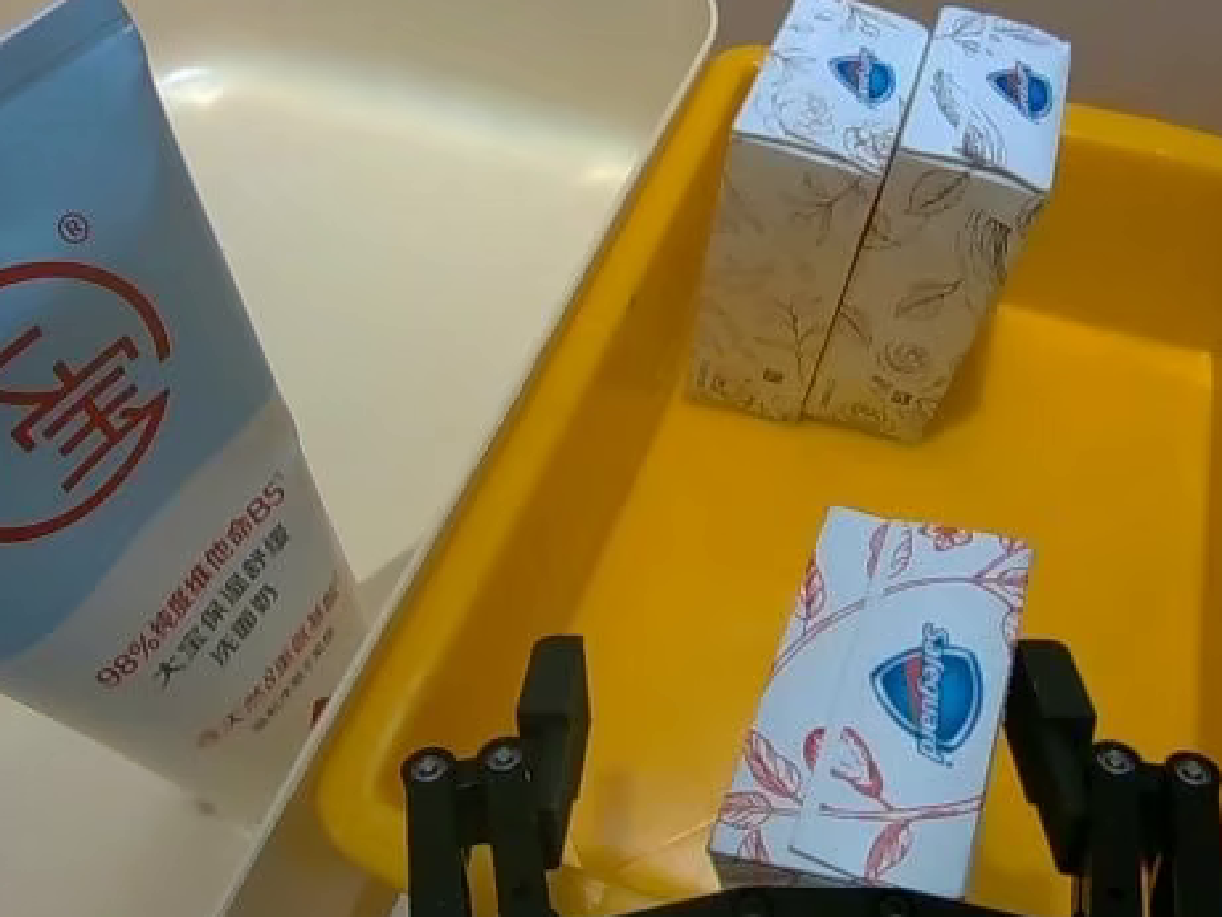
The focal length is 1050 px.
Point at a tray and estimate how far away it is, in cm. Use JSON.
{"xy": [1151, 417], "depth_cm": 31.7}
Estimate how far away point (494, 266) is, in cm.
34.8
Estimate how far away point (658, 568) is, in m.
0.281
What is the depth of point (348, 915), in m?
0.215
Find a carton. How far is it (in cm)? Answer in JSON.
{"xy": [971, 178], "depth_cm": 22.7}
